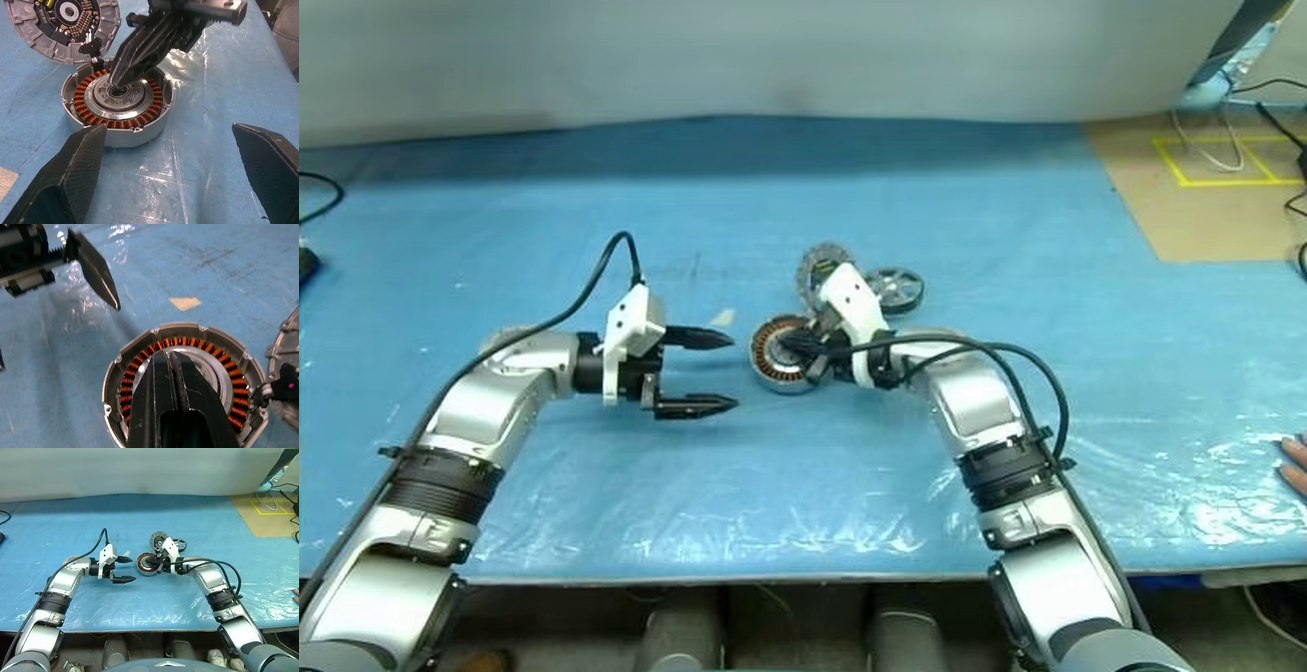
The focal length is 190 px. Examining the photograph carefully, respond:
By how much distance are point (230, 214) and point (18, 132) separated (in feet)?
0.607

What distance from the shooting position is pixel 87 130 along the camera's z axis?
0.086 metres

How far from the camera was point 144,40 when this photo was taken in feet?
0.424

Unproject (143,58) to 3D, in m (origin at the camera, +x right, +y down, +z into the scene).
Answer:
(-0.005, -0.038, 0.128)

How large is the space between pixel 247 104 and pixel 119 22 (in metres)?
0.160

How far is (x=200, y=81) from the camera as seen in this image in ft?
0.729

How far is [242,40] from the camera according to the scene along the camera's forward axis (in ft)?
0.981

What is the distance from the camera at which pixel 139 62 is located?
129 mm

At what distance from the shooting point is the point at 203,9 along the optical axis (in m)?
0.125

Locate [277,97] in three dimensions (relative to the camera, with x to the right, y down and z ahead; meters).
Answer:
(0.151, -0.017, 0.216)

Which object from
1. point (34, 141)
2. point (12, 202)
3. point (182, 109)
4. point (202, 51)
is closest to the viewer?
point (12, 202)

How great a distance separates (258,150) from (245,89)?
0.166 m

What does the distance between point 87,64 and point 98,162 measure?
0.106m

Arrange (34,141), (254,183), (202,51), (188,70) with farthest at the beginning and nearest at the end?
1. (202,51)
2. (188,70)
3. (34,141)
4. (254,183)

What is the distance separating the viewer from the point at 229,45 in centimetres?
28.5

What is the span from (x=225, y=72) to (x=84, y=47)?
17.6 cm

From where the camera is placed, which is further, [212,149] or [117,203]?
[212,149]

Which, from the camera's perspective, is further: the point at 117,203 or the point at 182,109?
the point at 182,109

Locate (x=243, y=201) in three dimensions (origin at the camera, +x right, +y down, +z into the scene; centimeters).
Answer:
(7.1, 6.8, 13.8)

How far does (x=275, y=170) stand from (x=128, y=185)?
0.101m

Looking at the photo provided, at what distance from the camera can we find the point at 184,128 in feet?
0.578

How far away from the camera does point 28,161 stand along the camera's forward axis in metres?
0.145

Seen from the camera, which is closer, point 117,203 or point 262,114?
point 117,203
